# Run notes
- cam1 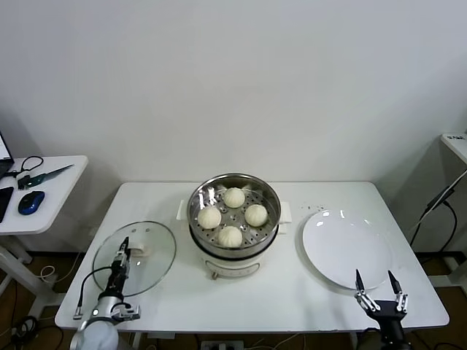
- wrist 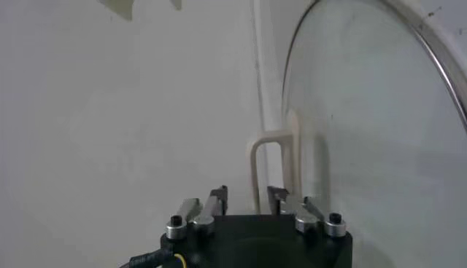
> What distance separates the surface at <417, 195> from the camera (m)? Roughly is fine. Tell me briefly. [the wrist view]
About 0.11 metres.
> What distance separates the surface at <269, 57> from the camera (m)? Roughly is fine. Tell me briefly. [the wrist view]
Depth: 0.42 metres.
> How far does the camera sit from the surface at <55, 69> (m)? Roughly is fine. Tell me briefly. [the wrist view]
It's roughly 0.52 metres from the lens.
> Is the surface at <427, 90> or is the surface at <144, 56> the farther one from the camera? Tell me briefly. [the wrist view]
the surface at <144, 56>
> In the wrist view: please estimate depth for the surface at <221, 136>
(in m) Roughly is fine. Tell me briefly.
The depth is 0.57 metres.
